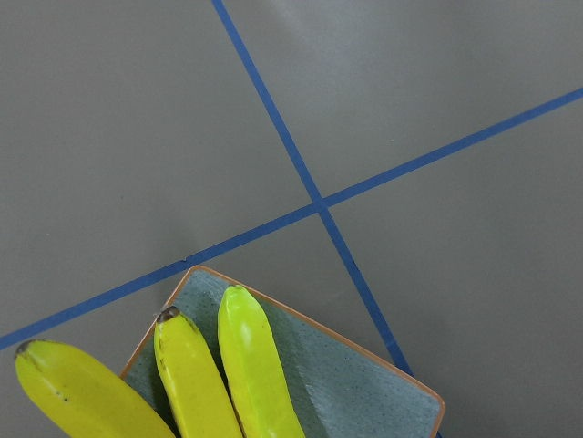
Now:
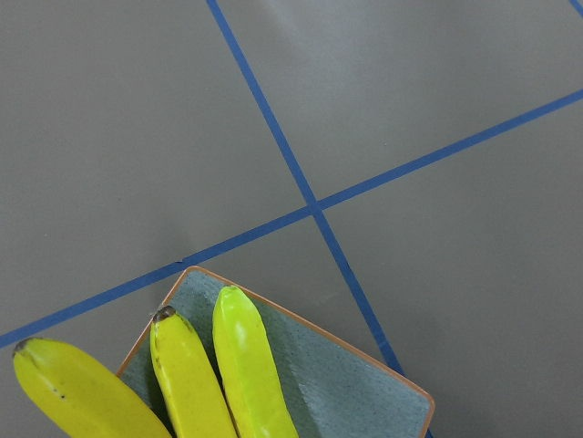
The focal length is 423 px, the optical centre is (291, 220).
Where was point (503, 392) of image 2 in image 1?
[513, 392]
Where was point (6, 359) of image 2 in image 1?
[8, 361]
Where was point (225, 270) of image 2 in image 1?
[230, 269]
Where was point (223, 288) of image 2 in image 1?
[228, 288]
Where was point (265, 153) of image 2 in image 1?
[269, 150]
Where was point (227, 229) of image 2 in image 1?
[231, 227]
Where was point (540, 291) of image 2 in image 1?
[550, 289]
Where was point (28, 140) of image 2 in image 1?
[29, 138]
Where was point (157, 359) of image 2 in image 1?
[161, 360]
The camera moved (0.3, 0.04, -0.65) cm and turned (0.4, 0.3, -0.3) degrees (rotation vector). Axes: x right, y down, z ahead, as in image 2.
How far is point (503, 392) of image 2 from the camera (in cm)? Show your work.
Same point in image 1: (513, 392)
Lens distortion: small
Without the rotation = (513, 392) rotated by (-0.4, -0.3, 0.3) degrees = (510, 396)
Parallax in x = 510 - 503 = 7 px, too small to triangulate
Depth: about 37.1 cm
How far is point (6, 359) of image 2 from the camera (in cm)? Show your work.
Same point in image 1: (8, 361)
Lens distortion: small
Without the rotation = (8, 361) rotated by (-0.4, -0.3, 0.3) degrees = (3, 363)
Parallax in y = 363 - 359 = 4 px, too small to triangulate
Depth: about 35.5 cm
